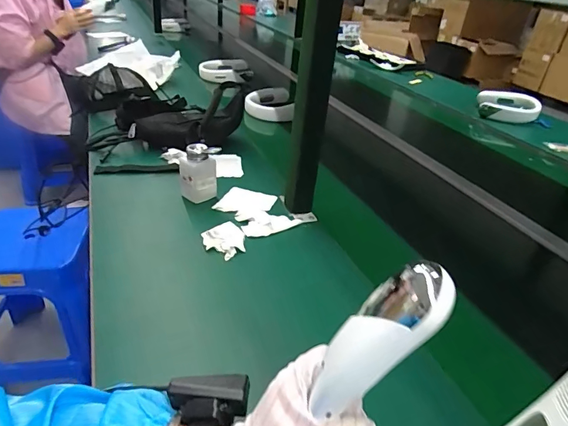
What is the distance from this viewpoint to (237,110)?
3.211 feet

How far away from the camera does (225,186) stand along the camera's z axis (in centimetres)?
85.0

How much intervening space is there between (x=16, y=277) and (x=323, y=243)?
80.5cm

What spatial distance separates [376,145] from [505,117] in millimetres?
459

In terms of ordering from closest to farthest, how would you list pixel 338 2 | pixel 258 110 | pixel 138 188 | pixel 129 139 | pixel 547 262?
1. pixel 338 2
2. pixel 138 188
3. pixel 129 139
4. pixel 258 110
5. pixel 547 262

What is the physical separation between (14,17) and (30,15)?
6.0 centimetres

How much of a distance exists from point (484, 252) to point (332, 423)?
5.143 ft

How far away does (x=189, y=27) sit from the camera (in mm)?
2584

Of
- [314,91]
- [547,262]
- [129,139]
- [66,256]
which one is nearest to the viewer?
[314,91]

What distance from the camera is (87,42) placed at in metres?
2.159

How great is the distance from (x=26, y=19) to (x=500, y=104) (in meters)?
1.919

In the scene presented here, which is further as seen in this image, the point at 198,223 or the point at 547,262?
the point at 547,262

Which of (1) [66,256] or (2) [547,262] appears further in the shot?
(2) [547,262]

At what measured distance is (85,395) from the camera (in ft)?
1.175

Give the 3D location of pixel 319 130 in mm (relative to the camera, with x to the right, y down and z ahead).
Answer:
(63, -146, 709)

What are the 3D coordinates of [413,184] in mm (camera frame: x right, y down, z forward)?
(531, -117, 1643)

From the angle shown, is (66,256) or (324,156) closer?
(66,256)

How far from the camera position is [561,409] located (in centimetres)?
28.2

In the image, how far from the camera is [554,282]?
1.498 m

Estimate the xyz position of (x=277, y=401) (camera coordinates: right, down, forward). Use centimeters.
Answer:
(-0.5, 14.7, 31.2)

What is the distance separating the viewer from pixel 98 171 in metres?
0.841

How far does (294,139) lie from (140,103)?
1.530ft

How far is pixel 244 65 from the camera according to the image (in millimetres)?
1652
